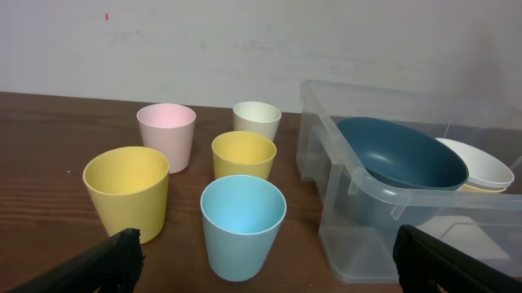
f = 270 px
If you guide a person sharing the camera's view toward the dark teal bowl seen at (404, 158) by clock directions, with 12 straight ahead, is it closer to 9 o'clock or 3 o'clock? 3 o'clock
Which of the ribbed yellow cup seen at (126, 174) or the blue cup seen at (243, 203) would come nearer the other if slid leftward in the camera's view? The blue cup
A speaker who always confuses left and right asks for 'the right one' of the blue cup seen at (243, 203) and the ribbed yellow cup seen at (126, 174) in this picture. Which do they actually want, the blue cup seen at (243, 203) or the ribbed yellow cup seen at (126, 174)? The ribbed yellow cup
